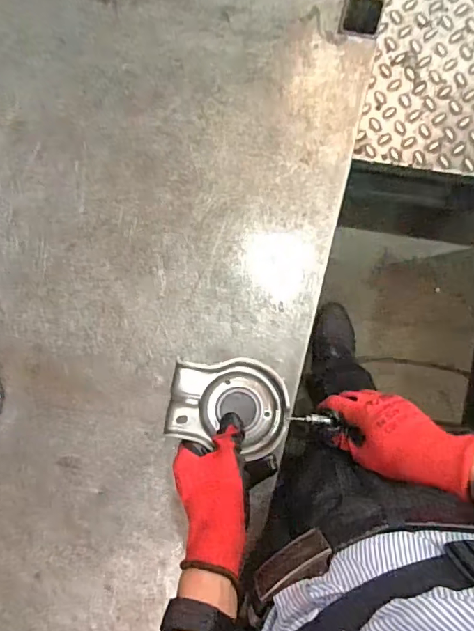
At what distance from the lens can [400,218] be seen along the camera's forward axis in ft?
4.114

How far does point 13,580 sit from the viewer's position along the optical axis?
50.7cm

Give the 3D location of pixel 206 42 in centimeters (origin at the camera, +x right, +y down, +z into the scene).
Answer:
(-3.4, -27.7, 54.2)

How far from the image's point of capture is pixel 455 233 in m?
1.261

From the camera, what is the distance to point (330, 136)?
53.1 centimetres

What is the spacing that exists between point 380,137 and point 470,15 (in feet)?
0.859

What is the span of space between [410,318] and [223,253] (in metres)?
0.913

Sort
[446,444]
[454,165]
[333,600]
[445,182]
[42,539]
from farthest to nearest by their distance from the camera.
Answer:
[445,182] > [454,165] > [42,539] > [446,444] > [333,600]

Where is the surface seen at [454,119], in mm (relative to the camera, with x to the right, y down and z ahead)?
(403, -356, 985)

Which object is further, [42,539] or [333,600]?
[42,539]

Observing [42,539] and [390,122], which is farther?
[390,122]

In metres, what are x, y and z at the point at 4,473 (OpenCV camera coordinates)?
(-0.268, 0.183, 0.519)

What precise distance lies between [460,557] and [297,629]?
12.5cm

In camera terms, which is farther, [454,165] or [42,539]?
[454,165]

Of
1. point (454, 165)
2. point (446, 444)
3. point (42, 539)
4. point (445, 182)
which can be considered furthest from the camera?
point (445, 182)

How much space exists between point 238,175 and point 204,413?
9.98 inches

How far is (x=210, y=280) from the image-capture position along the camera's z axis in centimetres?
52.3

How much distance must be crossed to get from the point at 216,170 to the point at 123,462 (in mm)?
332

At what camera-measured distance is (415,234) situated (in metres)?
1.270

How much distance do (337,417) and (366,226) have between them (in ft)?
2.837

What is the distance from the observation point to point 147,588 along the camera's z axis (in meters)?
0.497

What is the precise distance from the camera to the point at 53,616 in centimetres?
50.2

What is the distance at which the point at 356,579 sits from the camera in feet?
1.086
